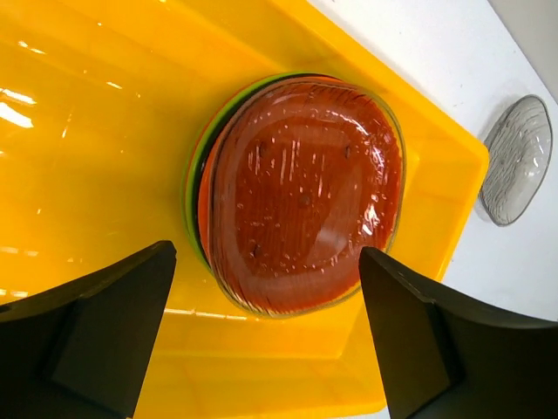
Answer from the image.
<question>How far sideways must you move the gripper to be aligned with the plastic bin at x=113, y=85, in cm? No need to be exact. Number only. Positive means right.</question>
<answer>-9</answer>
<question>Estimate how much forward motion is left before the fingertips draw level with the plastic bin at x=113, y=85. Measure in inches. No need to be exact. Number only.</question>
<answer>4</answer>
